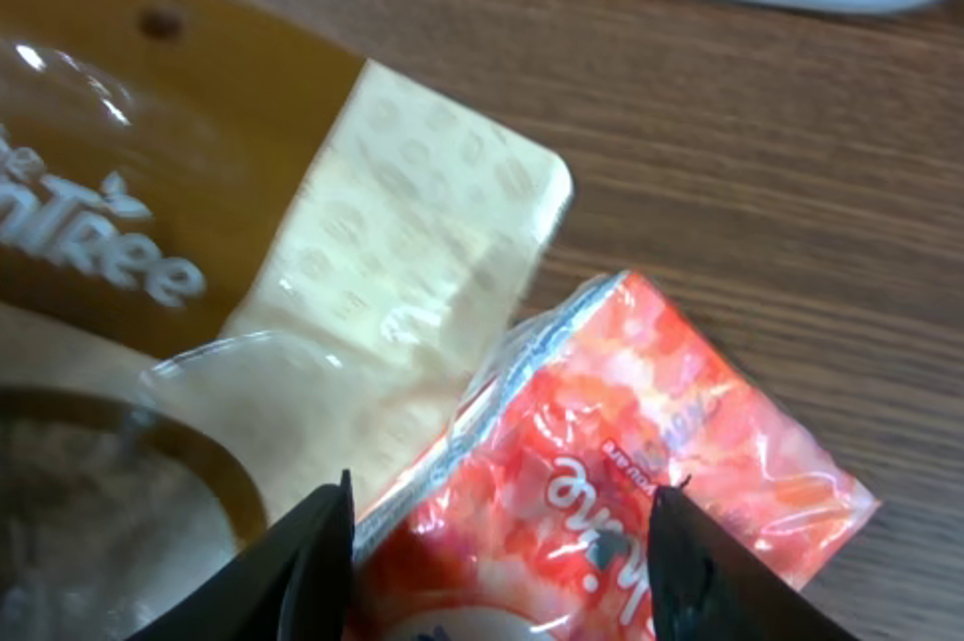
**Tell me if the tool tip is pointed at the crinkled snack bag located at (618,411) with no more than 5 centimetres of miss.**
yes

